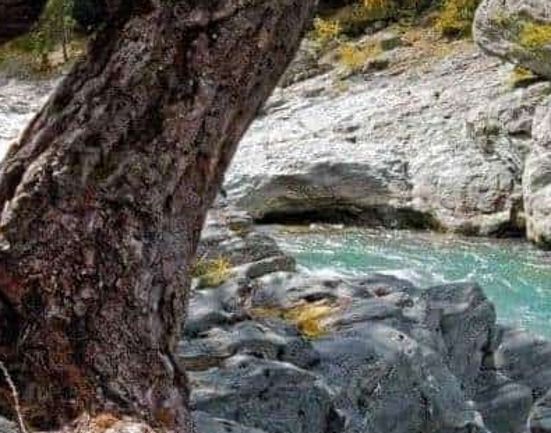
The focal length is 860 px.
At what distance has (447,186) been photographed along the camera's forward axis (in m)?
18.1

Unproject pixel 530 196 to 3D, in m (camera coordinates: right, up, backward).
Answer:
(5.02, 0.41, -16.61)

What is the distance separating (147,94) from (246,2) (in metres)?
0.49

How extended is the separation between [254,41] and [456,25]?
23.6 m

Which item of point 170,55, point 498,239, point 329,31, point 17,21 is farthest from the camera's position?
point 17,21

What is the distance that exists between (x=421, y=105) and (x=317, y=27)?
349 inches

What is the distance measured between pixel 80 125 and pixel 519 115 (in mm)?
16338

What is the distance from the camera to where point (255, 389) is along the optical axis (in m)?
5.11

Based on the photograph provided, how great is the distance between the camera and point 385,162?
18999 millimetres

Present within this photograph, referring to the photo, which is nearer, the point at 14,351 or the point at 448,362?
the point at 14,351

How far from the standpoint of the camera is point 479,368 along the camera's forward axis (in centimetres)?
753

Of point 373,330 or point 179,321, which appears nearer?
point 179,321

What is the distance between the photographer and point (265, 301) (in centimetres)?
770

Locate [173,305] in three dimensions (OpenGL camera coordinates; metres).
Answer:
(-0.38, -0.33, -3.25)

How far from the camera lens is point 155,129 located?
10.4ft

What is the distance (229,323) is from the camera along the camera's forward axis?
651cm

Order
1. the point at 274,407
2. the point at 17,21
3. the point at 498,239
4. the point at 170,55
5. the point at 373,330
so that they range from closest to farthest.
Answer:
the point at 170,55
the point at 274,407
the point at 373,330
the point at 498,239
the point at 17,21

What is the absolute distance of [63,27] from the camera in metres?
31.3

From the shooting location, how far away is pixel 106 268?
3080mm

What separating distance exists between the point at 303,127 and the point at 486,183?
560cm

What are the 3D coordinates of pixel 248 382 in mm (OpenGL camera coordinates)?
(-157, -991, -5156)

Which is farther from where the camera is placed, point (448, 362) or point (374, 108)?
point (374, 108)

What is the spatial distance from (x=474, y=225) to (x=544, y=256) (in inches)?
88.1
